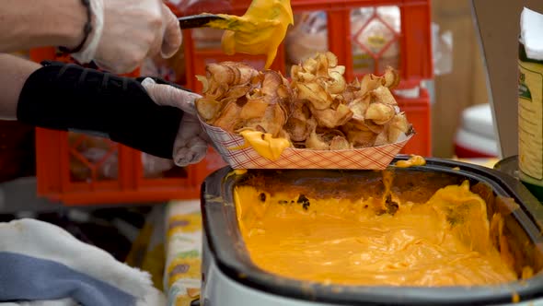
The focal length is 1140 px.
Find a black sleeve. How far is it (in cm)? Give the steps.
Pixel: (98, 108)
Opposite edges: (24, 86), (177, 130)
Apparent size = √((177 − 24)² + (130 − 86)²) = 159 px
Physical size ≈ 17.9 cm
Depth = focal length × physical size / apparent size = 1140 × 17.9 / 159 = 128.3 cm
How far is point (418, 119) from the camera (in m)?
1.495
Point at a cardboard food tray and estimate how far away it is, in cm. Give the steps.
Pixel: (300, 155)
Opposite edges: (213, 146), (392, 158)
Apparent size = √((392 − 213)² + (158 − 146)²) = 179 px
Physical size ≈ 17.1 cm
Depth = focal length × physical size / apparent size = 1140 × 17.1 / 179 = 108.9 cm
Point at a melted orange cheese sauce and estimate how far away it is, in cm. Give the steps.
Pixel: (373, 239)
Opposite edges: (240, 230), (497, 253)
Apparent size = √((497 − 240)² + (253 − 230)²) = 258 px
Physical size ≈ 24.3 cm
Depth = focal length × physical size / apparent size = 1140 × 24.3 / 258 = 107.4 cm
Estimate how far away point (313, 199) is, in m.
1.126
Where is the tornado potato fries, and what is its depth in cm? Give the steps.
Pixel: (305, 103)
Opposite edges: (203, 94), (404, 114)
Apparent size = √((404 − 203)² + (114 − 94)²) = 202 px
Physical size ≈ 19.4 cm
Depth = focal length × physical size / apparent size = 1140 × 19.4 / 202 = 109.5 cm
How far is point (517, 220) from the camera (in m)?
0.995
